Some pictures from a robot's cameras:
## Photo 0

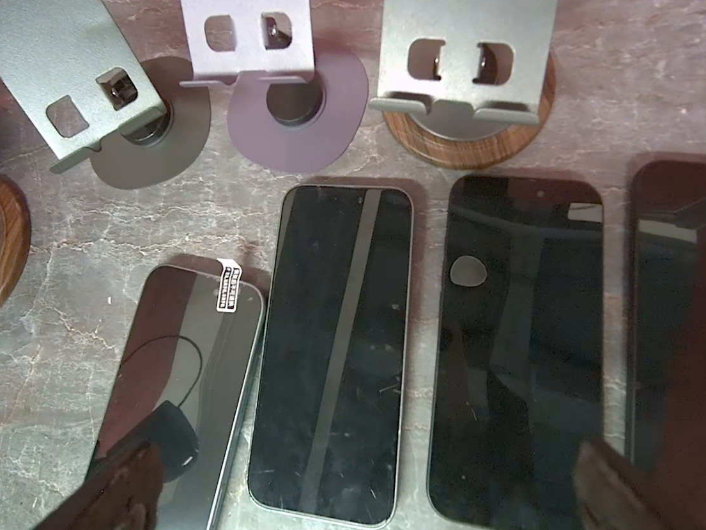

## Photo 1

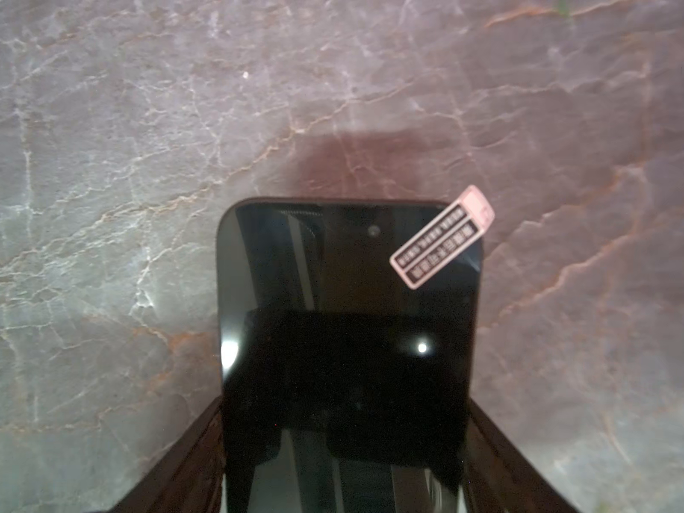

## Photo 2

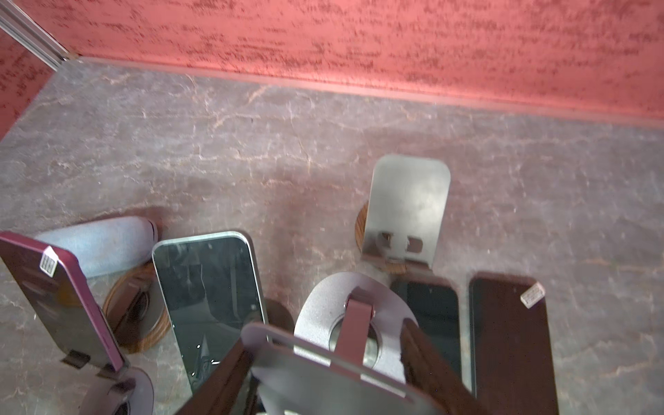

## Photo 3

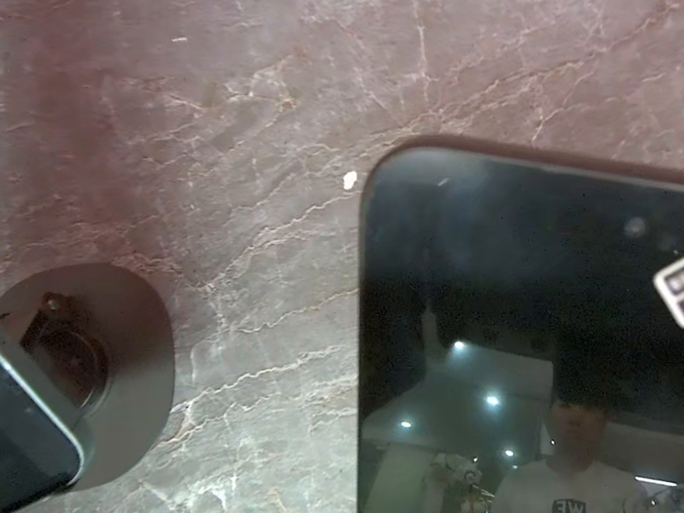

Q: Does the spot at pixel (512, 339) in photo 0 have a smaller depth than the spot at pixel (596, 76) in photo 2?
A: Yes
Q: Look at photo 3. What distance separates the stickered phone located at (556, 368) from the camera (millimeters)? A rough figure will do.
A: 82
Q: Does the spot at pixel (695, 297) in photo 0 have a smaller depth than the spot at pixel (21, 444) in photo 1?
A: No
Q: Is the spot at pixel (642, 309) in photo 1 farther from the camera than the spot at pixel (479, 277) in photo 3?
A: Yes
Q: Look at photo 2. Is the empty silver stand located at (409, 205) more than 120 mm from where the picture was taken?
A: Yes
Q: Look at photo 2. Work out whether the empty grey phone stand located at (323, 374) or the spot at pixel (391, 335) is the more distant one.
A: spot at pixel (391, 335)
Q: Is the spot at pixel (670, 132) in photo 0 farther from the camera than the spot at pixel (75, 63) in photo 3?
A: No
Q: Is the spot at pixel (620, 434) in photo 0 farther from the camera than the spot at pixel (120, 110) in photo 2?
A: No
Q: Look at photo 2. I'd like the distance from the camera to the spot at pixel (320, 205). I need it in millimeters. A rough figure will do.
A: 311
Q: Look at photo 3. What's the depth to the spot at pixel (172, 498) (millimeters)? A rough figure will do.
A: 227
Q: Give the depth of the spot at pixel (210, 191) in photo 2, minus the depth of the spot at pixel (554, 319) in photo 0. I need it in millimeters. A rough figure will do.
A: 134
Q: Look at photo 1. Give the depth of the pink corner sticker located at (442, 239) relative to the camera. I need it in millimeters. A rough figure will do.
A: 75
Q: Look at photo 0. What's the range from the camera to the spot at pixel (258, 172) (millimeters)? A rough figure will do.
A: 247
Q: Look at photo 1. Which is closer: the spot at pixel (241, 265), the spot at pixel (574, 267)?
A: spot at pixel (241, 265)
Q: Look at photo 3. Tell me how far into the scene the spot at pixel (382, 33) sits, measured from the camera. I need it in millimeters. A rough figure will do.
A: 233
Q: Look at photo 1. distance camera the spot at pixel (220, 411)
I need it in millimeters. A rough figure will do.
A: 86
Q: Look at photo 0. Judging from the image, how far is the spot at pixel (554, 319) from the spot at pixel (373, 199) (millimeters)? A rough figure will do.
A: 100
